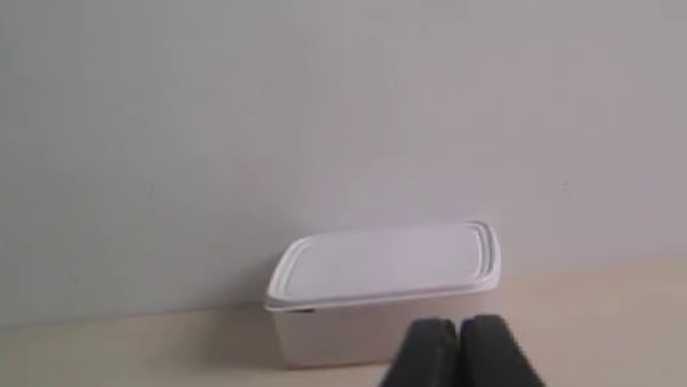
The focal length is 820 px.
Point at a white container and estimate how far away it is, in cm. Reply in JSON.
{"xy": [344, 294], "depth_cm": 63.4}
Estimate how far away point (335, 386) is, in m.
0.627
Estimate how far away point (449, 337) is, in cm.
10.9
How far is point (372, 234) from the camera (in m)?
0.742
